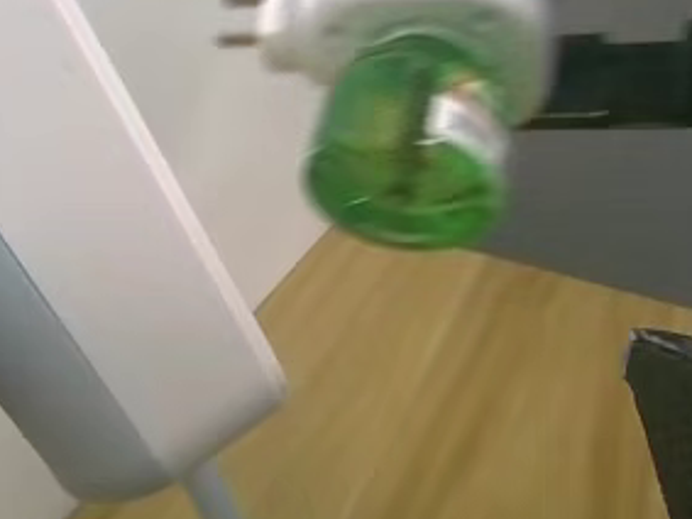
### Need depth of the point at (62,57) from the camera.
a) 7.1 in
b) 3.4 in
b)

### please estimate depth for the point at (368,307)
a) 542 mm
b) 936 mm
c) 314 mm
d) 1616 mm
a)

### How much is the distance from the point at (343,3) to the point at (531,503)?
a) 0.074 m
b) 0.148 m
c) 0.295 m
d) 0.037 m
c)

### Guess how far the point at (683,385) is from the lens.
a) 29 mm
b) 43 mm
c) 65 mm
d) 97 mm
d)

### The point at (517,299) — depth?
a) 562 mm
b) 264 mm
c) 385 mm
a)

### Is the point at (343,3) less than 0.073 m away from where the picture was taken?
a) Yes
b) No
b)

